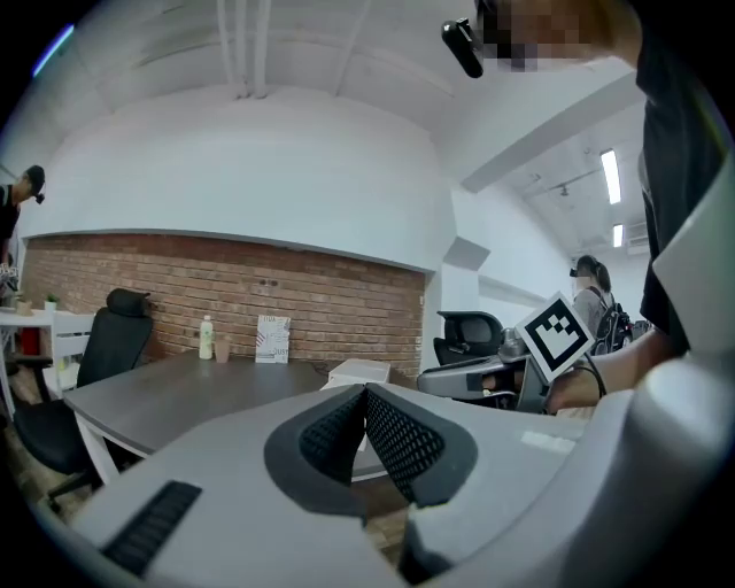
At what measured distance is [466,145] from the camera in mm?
1058

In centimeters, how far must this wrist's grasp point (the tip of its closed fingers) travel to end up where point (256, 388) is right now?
66.7

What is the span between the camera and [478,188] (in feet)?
3.884

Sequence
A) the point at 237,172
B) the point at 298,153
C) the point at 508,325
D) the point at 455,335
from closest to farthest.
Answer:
the point at 455,335, the point at 237,172, the point at 298,153, the point at 508,325

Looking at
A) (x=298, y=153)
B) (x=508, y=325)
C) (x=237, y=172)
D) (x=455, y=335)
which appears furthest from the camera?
(x=508, y=325)

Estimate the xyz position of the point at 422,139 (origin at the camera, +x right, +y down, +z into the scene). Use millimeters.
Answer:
(560, -1614, 1400)

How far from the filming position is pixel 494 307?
5.264 feet

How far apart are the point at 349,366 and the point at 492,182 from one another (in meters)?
1.664

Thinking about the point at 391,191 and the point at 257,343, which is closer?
the point at 257,343

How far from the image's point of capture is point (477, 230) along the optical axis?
3.749 ft

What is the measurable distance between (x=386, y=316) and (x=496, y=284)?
4.210 ft

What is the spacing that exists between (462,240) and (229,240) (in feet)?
5.040

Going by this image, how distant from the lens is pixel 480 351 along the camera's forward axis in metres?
0.596

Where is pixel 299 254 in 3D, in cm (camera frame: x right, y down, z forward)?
(-43.9, -26.0, 105.1)

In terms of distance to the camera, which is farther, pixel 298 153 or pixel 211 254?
pixel 298 153

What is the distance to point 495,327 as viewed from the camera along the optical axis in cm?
57.1

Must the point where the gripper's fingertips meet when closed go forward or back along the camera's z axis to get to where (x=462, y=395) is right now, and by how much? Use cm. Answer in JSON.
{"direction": "forward", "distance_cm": 5.1}

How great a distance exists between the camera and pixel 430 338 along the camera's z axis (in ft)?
4.000

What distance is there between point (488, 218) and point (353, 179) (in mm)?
1515

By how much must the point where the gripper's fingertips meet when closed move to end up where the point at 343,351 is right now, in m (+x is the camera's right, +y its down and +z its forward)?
(-0.164, 0.317, 0.979)

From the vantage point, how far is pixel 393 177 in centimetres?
119.4

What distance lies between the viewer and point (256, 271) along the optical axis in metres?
0.955

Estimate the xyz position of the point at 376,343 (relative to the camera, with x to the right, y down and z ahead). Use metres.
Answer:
(0.056, 0.338, 1.169)

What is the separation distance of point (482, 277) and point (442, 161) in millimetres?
1173

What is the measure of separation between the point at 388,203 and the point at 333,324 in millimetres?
918

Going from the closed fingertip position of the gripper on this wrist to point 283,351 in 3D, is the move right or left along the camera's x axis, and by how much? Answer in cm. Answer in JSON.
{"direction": "left", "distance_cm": 48.0}
